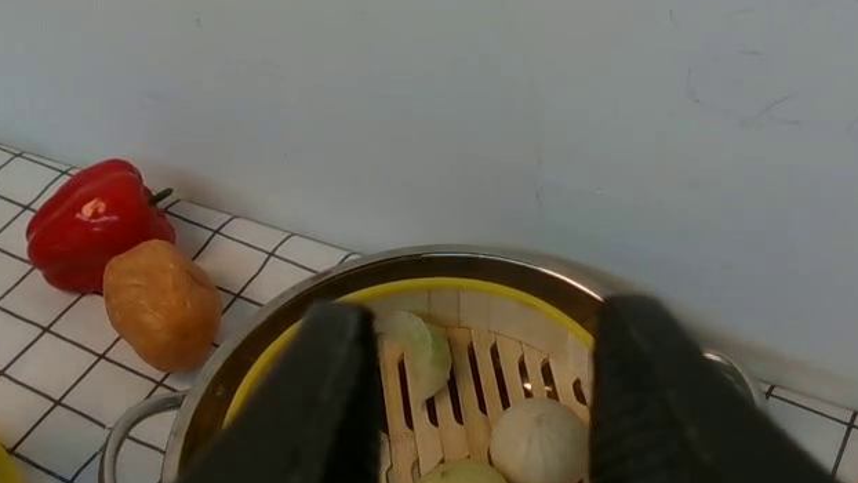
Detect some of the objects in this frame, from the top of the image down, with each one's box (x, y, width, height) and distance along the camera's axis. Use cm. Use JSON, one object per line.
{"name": "red bell pepper", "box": [26, 159, 149, 135], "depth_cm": 81.6}
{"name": "brown potato", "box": [102, 240, 120, 133], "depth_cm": 76.8}
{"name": "beige round vegetable", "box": [375, 310, 77, 92], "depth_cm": 66.3}

